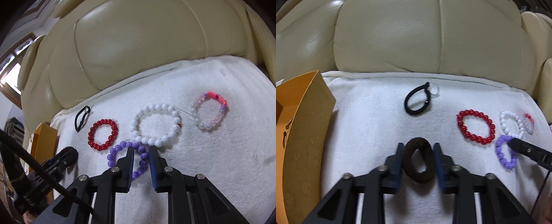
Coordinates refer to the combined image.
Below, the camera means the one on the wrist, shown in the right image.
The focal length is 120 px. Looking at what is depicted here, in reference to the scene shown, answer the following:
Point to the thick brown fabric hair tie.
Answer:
(419, 162)

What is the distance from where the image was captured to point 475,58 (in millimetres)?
201

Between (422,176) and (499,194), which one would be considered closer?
(499,194)

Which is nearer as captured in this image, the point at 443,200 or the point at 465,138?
the point at 443,200

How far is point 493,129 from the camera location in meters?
0.14

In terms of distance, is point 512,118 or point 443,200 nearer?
point 443,200

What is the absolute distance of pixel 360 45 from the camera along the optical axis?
192 millimetres

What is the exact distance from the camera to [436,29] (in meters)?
0.17

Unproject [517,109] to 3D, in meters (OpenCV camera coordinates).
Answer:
(0.233, -0.008, 0.190)

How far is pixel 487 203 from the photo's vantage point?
44 millimetres

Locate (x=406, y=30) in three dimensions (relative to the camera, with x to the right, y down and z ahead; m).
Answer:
(-0.015, -0.149, 0.177)

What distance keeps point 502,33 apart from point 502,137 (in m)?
0.26

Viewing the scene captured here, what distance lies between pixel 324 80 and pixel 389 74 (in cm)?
15.2

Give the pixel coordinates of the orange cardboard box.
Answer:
[306, 137]

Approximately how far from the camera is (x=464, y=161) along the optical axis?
12.0 cm

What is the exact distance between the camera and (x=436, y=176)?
108mm

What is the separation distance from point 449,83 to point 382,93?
12.5 centimetres

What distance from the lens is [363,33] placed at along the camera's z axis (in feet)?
0.60

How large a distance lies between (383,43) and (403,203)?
24.4 cm
